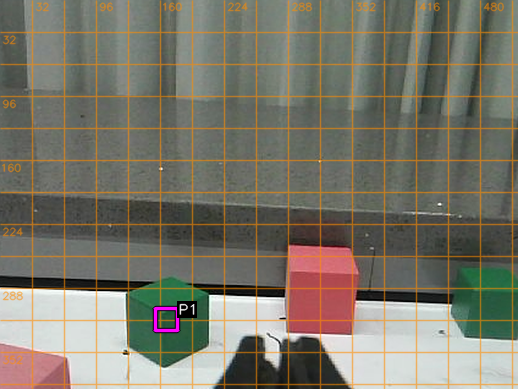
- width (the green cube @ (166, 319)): 6.5 cm
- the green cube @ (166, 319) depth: 45.7 cm
